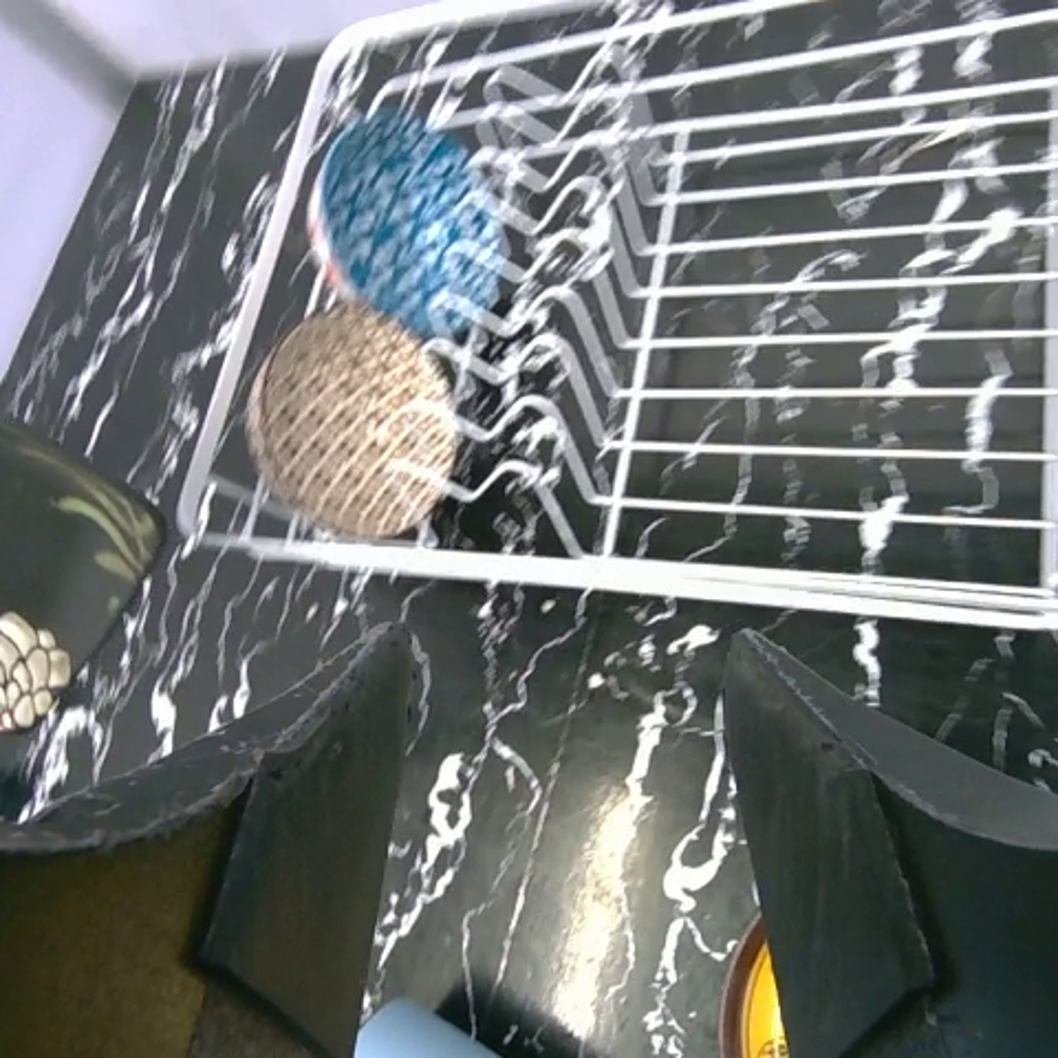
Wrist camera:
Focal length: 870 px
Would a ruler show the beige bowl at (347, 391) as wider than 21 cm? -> no
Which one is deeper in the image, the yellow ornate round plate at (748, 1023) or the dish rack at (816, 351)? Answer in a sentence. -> In terms of distance to the camera, between the dish rack at (816, 351) and the yellow ornate round plate at (748, 1023) the larger belongs to the dish rack.
